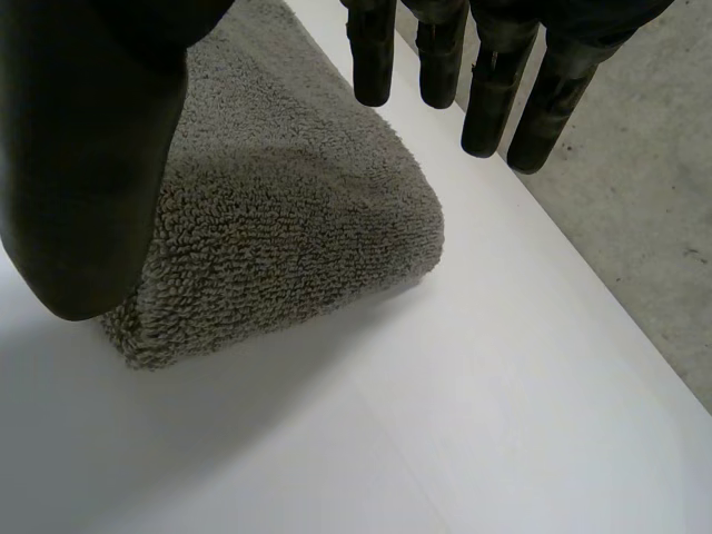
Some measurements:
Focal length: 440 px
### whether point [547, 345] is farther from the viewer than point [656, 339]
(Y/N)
N

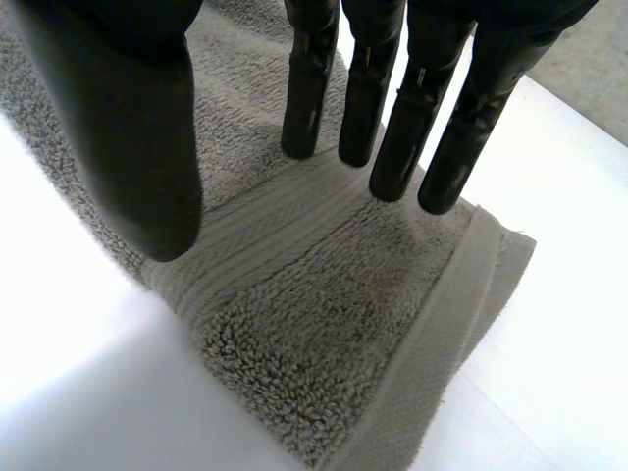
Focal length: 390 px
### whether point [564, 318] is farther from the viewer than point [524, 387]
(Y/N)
Y

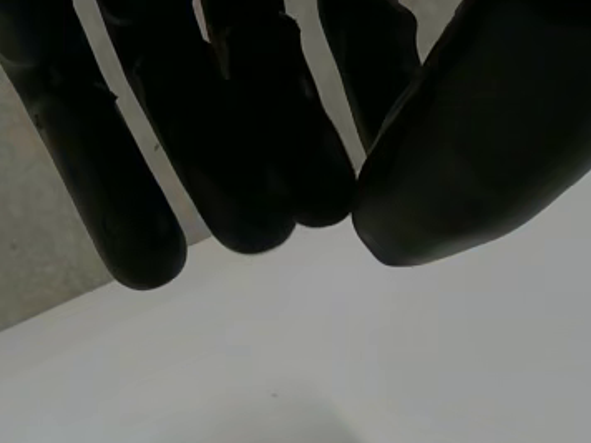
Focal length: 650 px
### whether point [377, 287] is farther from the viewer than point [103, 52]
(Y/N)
N

